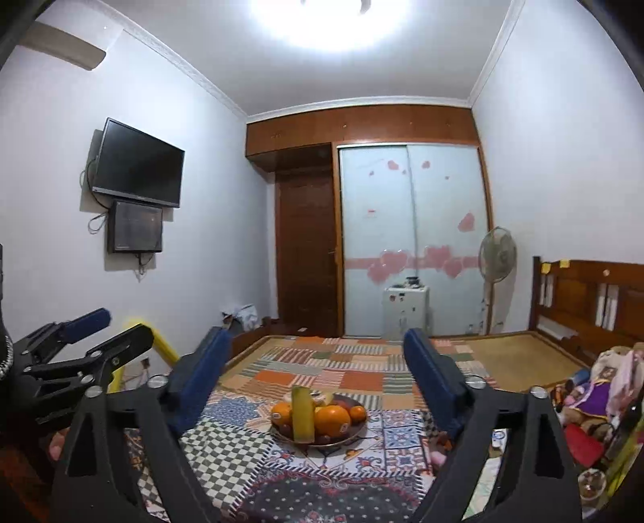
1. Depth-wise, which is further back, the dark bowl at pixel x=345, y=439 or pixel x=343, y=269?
Pixel x=343, y=269
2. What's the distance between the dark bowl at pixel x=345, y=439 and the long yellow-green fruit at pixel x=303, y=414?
Approximately 9.0 centimeters
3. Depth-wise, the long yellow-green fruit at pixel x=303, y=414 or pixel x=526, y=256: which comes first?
The long yellow-green fruit at pixel x=303, y=414
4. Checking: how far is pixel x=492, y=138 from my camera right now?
Approximately 161.1 centimeters
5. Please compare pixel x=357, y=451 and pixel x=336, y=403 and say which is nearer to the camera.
Pixel x=357, y=451
